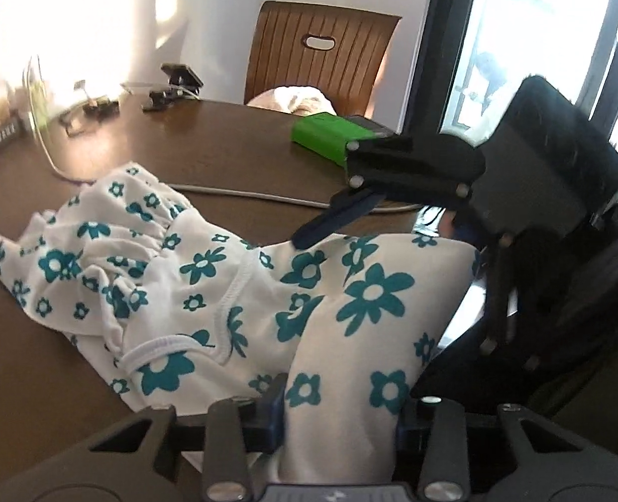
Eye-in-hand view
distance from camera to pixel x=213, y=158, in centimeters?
around 40.8 centimeters
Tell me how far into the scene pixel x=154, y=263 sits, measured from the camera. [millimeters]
around 202 millimeters
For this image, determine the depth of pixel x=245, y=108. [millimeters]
around 558 millimeters
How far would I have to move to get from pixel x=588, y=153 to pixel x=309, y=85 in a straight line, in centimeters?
around 86.9 centimeters
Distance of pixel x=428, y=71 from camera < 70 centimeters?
no
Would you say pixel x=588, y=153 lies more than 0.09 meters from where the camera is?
yes
